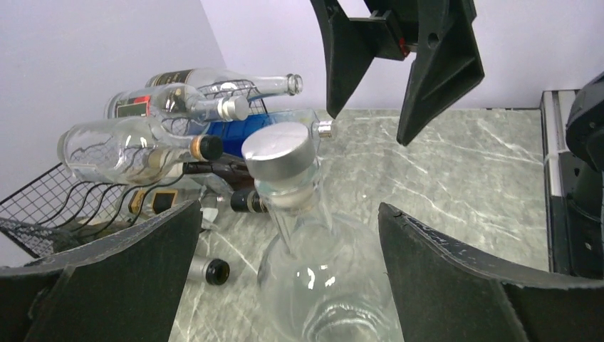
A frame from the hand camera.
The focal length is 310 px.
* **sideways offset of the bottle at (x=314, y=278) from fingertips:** Right: 0.014 m.
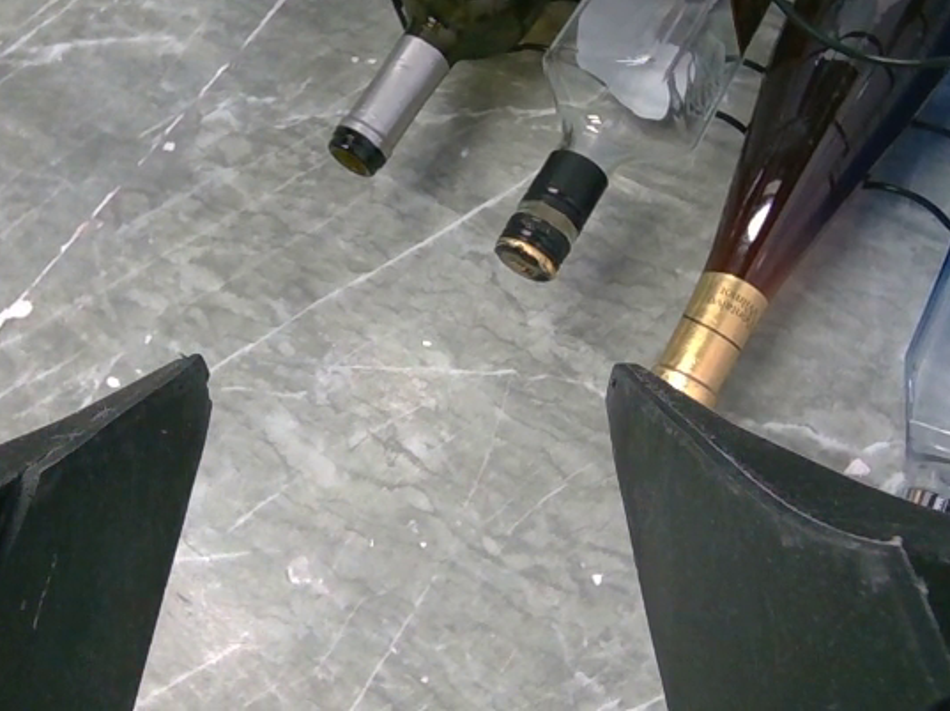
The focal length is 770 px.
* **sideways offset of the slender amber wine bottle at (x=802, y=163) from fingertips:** Right: 0.163 m.
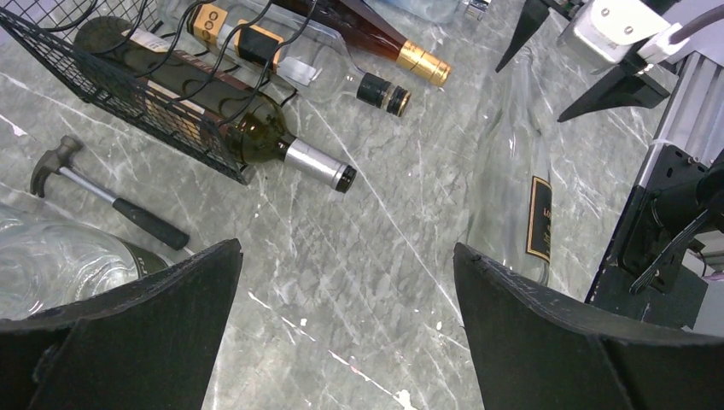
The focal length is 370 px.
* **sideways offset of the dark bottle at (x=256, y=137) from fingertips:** Left: 0.095 m.
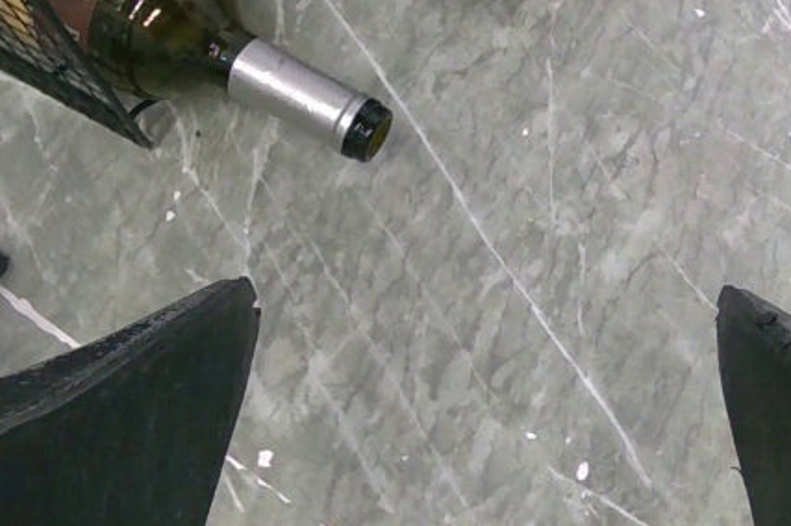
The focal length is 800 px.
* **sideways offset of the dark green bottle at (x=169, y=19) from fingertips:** Left: 0.144 m.
